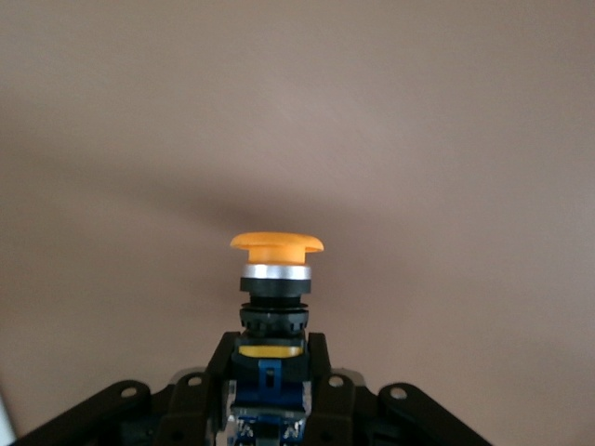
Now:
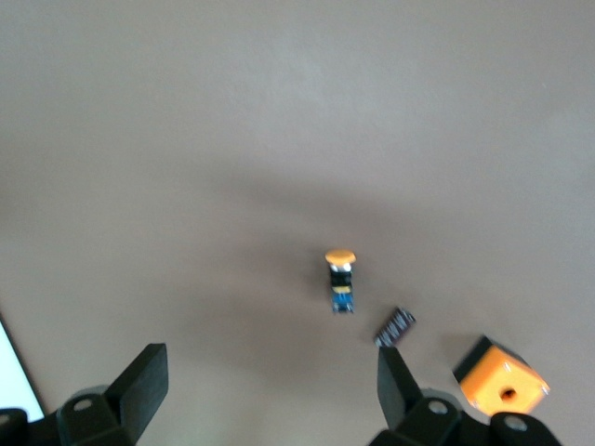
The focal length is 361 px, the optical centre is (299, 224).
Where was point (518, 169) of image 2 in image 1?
out of view
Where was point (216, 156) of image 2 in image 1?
[387, 251]
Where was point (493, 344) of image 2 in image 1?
out of view
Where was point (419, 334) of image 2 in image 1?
out of view
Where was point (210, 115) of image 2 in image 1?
[388, 196]
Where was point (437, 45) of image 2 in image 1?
out of view
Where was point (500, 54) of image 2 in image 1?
out of view
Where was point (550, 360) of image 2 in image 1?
out of view
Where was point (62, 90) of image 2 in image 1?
[175, 148]
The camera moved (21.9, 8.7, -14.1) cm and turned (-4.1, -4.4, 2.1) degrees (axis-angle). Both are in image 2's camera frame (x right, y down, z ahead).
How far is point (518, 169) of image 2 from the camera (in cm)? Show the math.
Same point in image 1: out of view, so can't triangulate
Depth ≈ 45.6 cm
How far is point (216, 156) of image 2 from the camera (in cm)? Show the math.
Same point in image 1: (387, 251)
Lens distortion: small
Corrected for the turn = (387, 251) rotated by (4.1, 4.4, -2.1) degrees = (417, 222)
Disparity in x = 417 - 216 = 201 px
Pixels from centre = 417 - 299 = 118 px
Depth = (focal length × move right - pixels from centre × move ahead) / disparity = (361 × 21.9 - 118 × (-14.1)) / 201 = (7905.9 - (-1663.8)) / 201 = 9569.7 / 201 = 47.6 cm
